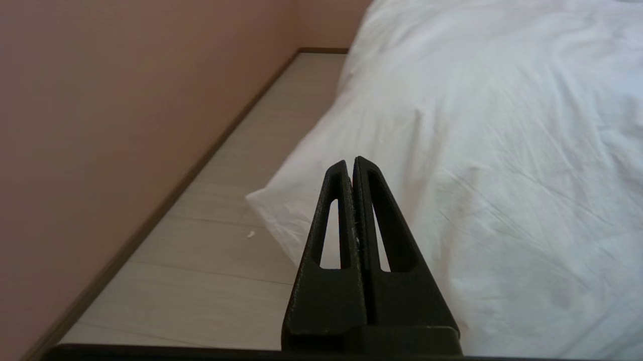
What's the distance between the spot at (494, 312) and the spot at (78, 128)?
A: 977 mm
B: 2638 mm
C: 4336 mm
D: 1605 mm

A

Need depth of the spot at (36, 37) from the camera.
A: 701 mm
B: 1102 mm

A

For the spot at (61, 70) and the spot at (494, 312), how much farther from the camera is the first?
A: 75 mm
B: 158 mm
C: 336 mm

C

